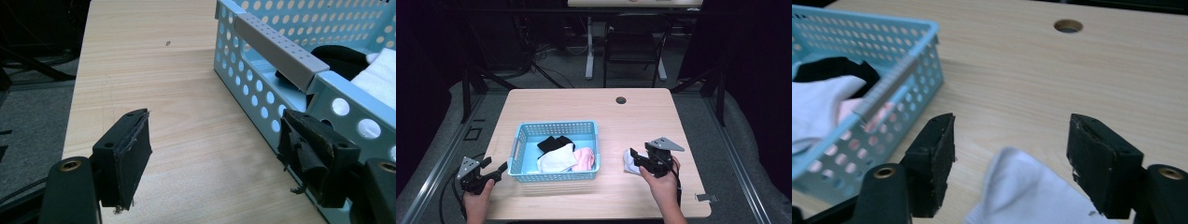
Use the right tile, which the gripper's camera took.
Who's closer to the camera, the surface at x=972, y=38 or the surface at x=962, y=15?

Looks like the surface at x=972, y=38.

does the camera sit more than 0.4 meters from the surface at x=1038, y=194
Answer yes or no.

no

From where the camera stands, is the surface at x=894, y=9 or the white cloth seen at x=1032, y=199 closer?

The white cloth seen at x=1032, y=199 is closest.

Depth estimate for the surface at x=819, y=94, please.

0.267 meters, roughly.

